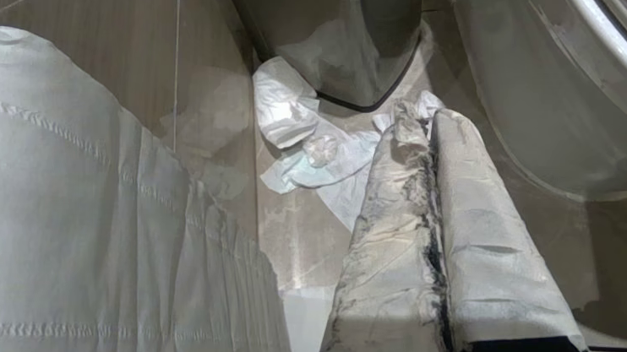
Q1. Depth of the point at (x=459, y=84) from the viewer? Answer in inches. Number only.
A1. 32.9

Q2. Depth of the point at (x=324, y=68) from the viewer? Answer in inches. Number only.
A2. 29.4

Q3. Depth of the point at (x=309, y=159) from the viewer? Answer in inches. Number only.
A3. 32.4

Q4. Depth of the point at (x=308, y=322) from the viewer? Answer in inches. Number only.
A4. 30.2

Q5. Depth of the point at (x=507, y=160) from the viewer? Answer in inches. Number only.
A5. 30.5

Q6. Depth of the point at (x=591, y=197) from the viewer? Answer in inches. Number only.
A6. 27.7

